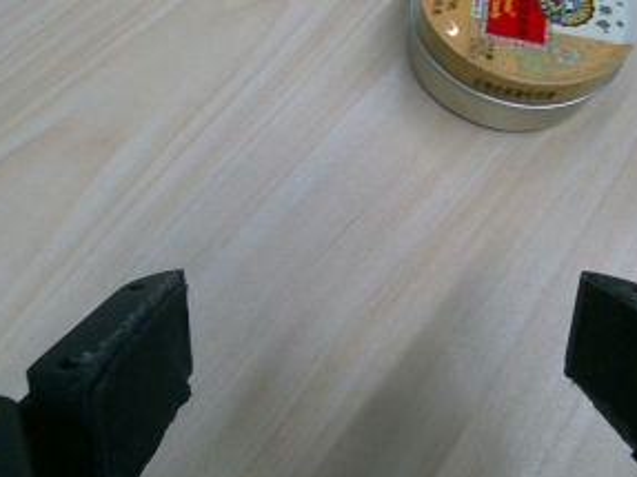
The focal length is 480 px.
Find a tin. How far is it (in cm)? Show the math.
Location: (522, 52)
Edge pixels: (411, 66), (620, 66)
Size in the image = 620 − 411 = 209 px
Real size ≈ 6.2 cm
Depth = focal length × real size / size in the image = 480 × 6.2 / 209 = 14.2 cm
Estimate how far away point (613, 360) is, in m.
0.082
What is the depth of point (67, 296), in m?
0.136
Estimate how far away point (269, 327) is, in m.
0.136
